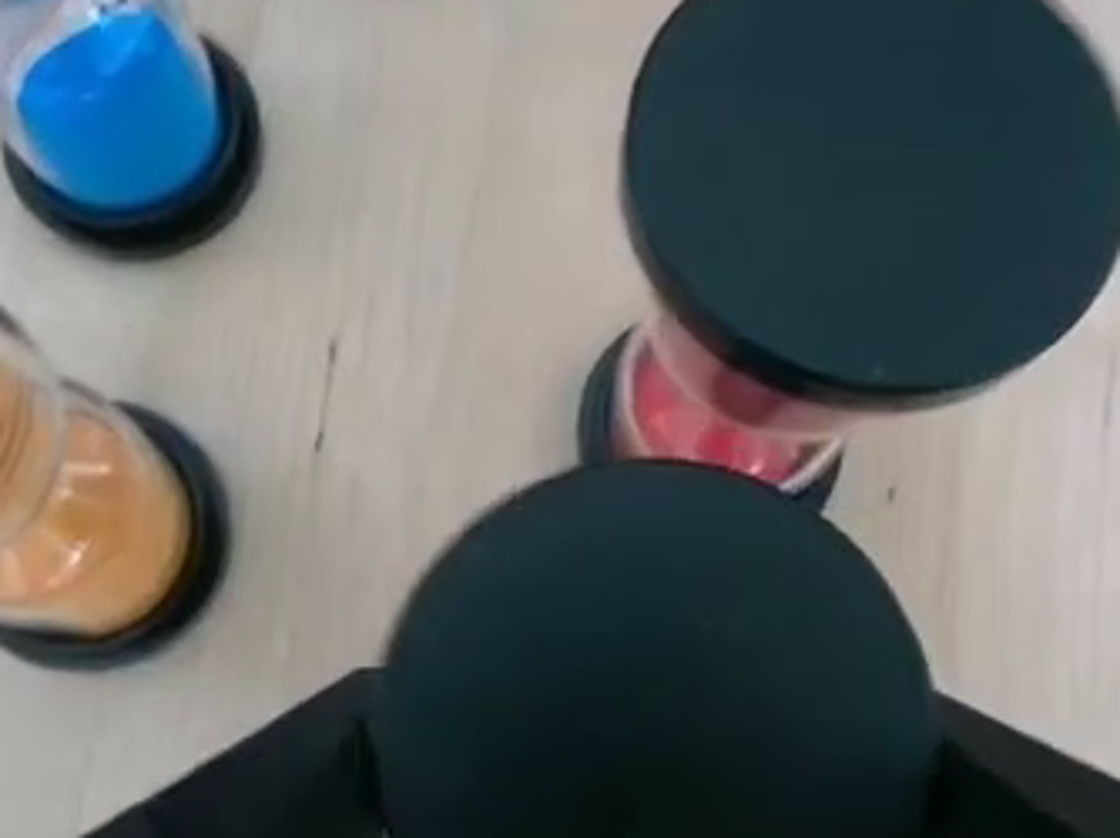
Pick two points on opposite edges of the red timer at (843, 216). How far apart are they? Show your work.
Physical size ≈ 4.4 cm
Edge pixels: (622, 173), (1109, 269)
Apparent size = sqrt((1109 - 622)^2 + (269 - 173)^2) = 496 px
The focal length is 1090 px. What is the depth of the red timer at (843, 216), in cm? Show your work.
Depth = focal length * physical size / apparent size = 1090 * 4.4 / 496 = 9.7 cm
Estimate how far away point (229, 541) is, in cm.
18.8
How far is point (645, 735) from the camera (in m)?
0.088
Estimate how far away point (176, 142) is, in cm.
18.5
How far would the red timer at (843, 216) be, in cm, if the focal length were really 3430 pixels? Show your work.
Depth = focal length * physical size / apparent size = 3430 * 4.4 / 496 = 30.4 cm
